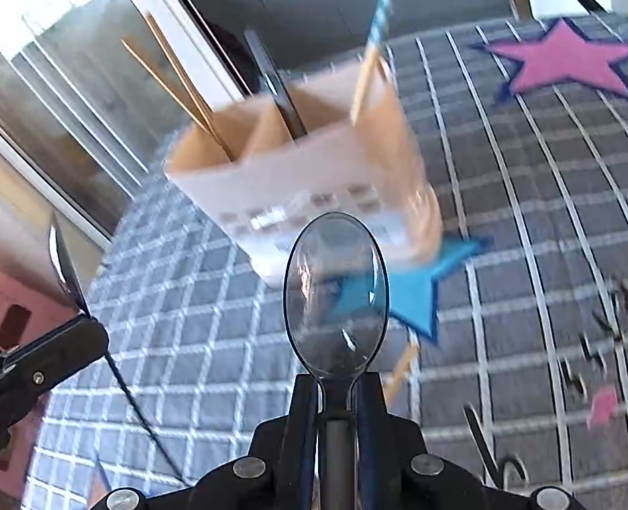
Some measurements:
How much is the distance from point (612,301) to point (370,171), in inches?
6.7
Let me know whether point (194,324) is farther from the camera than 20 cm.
yes
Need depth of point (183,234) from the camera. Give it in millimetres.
466
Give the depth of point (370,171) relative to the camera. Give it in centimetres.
22.9
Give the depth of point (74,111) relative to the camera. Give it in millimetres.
716
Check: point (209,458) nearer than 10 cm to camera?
no
